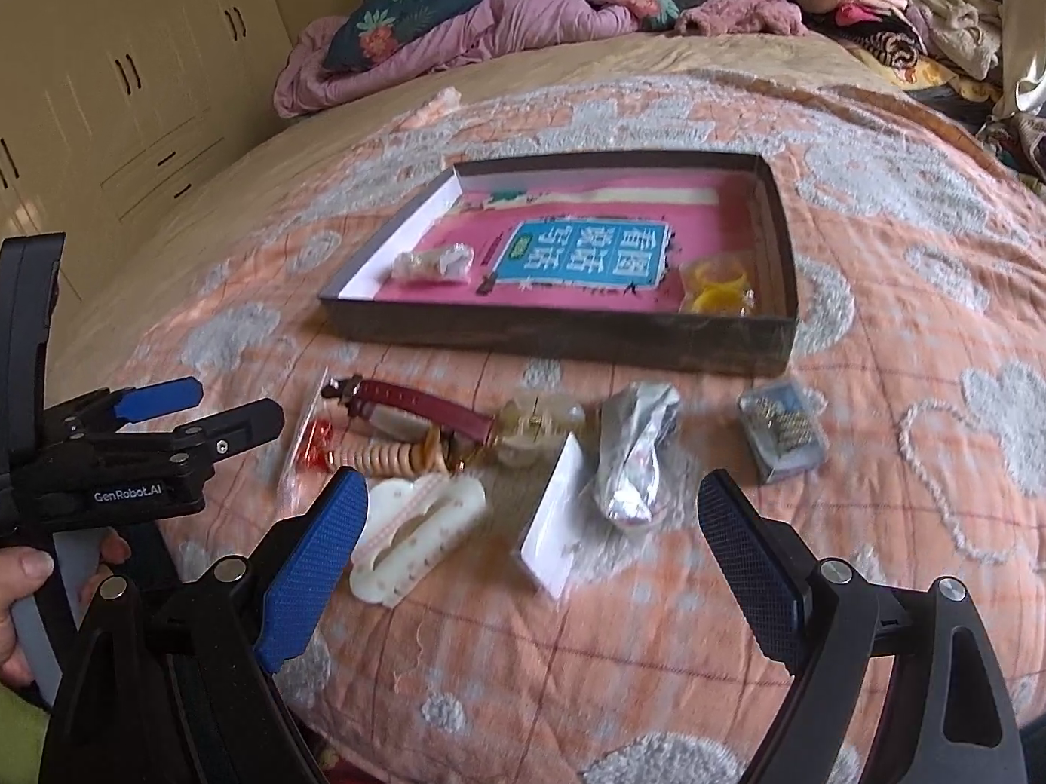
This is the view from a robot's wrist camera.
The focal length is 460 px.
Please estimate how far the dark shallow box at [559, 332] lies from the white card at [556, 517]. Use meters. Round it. 0.11 m
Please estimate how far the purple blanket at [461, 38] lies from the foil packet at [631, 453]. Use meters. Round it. 1.58 m
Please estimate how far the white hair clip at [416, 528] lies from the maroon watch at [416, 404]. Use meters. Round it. 0.06 m
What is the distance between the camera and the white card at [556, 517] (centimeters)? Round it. 17 cm
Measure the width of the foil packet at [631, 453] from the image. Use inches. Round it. 1 in
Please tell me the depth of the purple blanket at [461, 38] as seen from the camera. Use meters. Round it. 1.29 m
